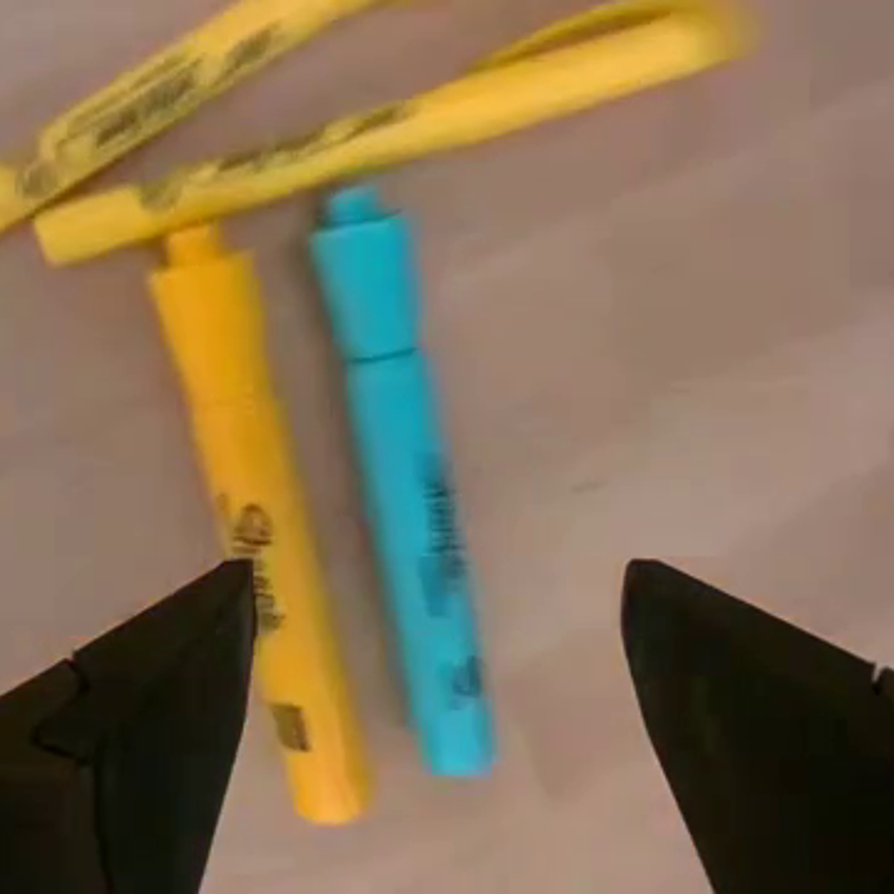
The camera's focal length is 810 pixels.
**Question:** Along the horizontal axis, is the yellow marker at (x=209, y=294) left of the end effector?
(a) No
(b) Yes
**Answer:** (b)

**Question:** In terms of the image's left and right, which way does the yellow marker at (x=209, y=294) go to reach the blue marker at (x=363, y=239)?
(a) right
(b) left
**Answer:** (a)

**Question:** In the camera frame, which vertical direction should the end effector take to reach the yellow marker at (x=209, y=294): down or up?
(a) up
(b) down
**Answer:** (a)

